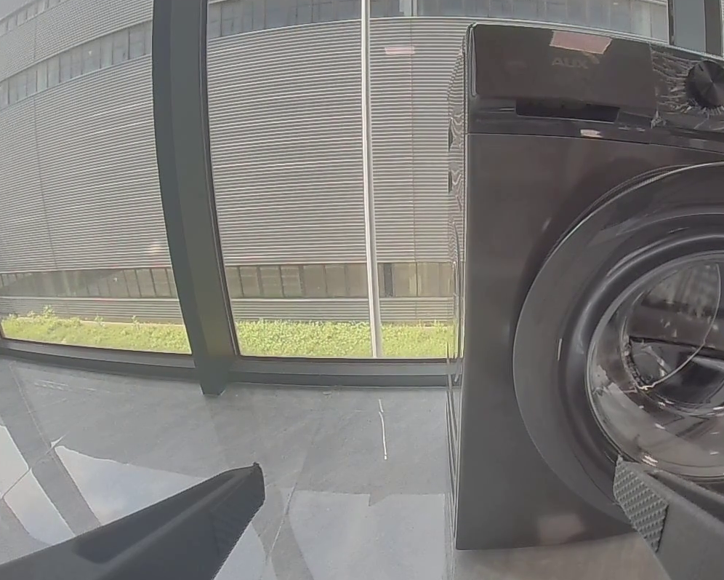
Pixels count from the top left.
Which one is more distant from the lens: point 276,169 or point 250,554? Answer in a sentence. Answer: For point 276,169 versus point 250,554, the deeper object is point 276,169.
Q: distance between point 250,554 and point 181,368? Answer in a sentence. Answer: Measured point to point, point 250,554 and point 181,368 are 804 mm apart.
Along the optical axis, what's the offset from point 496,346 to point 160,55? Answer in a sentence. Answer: The front-to-back separation from point 496,346 back to point 160,55 is 432 mm.
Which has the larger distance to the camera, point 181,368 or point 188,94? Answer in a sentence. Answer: As for point 181,368 and point 188,94, the farther away is point 181,368.
